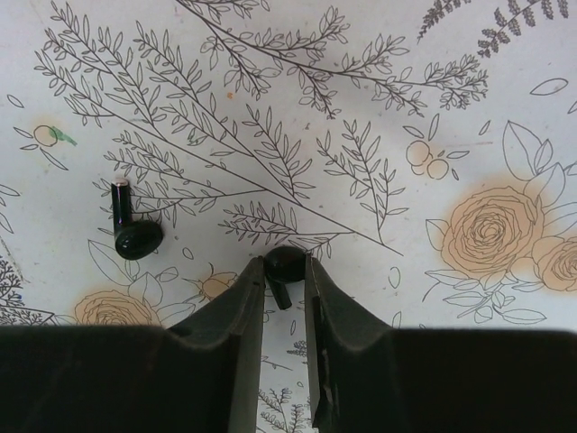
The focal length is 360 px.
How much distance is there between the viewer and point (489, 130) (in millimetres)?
130

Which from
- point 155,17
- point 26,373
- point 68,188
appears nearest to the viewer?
point 26,373

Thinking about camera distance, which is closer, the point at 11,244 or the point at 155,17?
the point at 155,17

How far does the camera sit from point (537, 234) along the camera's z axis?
0.480 ft

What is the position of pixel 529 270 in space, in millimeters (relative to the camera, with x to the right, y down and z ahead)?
(105, 22, 153)

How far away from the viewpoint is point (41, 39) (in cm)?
12.0

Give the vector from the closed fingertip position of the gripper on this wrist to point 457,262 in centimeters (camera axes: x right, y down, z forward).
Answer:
(7.4, -0.1, 0.2)

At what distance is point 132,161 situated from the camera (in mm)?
136

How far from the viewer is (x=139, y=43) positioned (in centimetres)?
12.0

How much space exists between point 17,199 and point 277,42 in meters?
0.120

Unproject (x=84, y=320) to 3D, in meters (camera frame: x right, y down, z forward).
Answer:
(-0.096, 0.047, 0.165)

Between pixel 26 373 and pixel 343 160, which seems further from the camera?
pixel 343 160

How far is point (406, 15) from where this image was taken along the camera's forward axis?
0.116m

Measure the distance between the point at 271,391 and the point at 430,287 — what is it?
0.313ft

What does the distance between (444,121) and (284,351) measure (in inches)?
4.85

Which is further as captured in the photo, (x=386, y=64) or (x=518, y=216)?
(x=518, y=216)

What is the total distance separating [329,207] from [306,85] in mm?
47

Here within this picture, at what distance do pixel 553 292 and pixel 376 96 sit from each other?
0.395 ft

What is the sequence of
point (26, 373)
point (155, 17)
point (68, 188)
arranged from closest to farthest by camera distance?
point (26, 373) < point (155, 17) < point (68, 188)

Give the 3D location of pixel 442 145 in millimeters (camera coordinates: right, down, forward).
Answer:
(58, -28, 132)

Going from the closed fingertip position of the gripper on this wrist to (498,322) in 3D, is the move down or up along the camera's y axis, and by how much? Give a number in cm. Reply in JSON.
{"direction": "down", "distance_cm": 2.8}

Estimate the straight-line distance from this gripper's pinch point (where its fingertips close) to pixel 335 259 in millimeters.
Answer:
22

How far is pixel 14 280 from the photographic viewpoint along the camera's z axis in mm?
156

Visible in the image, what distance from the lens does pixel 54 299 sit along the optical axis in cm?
16.0

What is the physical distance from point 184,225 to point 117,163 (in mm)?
35

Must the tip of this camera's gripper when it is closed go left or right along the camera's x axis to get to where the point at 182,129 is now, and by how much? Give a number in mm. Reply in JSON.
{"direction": "left", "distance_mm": 38}

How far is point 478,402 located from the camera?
0.030m
